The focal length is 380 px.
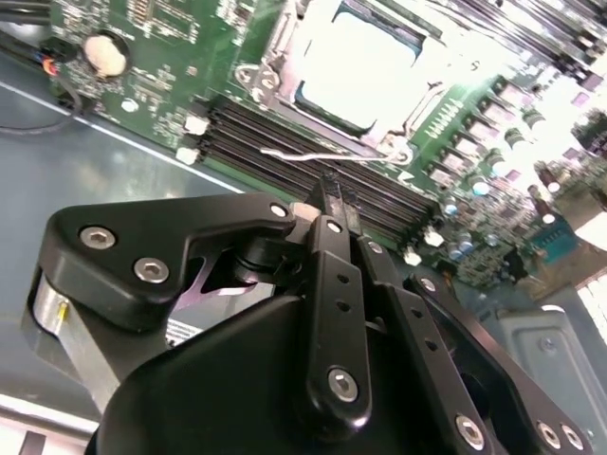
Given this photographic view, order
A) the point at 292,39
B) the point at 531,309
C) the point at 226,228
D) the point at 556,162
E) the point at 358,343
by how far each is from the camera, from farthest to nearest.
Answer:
1. the point at 531,309
2. the point at 556,162
3. the point at 292,39
4. the point at 226,228
5. the point at 358,343

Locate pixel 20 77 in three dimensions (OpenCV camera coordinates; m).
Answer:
(-0.158, -0.083, 0.208)

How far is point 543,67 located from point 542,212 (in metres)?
0.081

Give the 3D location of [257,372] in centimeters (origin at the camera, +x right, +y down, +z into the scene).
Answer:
(-0.8, 2.6, 6.6)

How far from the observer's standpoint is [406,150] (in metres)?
0.205

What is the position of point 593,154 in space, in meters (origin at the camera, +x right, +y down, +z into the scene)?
(0.146, -0.036, 0.187)

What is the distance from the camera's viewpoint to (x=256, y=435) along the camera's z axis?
0.056 metres

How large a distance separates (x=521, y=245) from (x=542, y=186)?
45 millimetres

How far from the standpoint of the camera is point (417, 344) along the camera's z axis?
0.080m

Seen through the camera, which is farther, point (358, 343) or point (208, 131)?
point (208, 131)

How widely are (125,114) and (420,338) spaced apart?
201mm

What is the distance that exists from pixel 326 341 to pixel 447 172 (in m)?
0.162

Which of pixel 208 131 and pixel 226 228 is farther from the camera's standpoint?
pixel 208 131

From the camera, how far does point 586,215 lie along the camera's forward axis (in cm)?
19.0

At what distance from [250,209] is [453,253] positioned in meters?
0.173

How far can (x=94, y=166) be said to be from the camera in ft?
0.632

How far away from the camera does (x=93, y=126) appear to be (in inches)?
8.27

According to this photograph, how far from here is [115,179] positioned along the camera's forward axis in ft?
0.632

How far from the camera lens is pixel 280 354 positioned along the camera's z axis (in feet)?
0.235

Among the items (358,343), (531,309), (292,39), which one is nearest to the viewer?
(358,343)

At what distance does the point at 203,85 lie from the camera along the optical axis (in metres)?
0.195

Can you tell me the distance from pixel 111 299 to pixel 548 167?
0.218 m

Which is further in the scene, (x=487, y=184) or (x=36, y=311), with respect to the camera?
(x=487, y=184)
